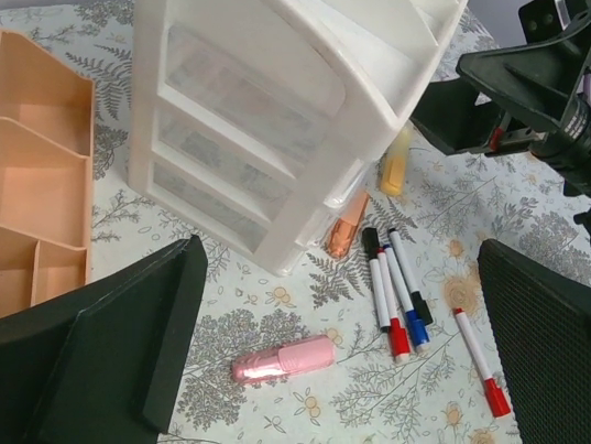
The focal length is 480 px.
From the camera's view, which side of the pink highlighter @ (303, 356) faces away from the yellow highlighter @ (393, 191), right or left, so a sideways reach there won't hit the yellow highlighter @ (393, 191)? left
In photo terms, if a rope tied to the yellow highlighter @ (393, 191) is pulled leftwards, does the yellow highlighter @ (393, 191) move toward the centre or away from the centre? toward the centre
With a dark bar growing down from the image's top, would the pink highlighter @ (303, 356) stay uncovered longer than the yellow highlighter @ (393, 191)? yes
